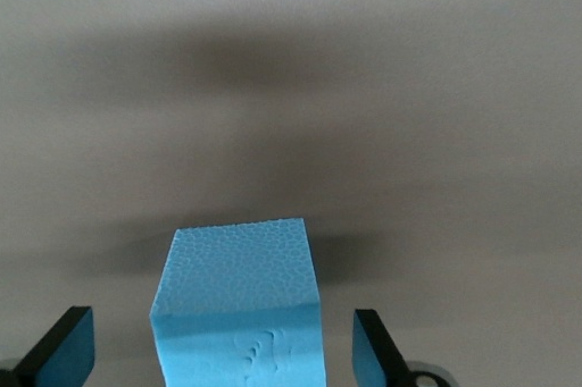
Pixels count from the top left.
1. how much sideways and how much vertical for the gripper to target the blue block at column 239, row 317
right: 6 mm, up: 13 mm
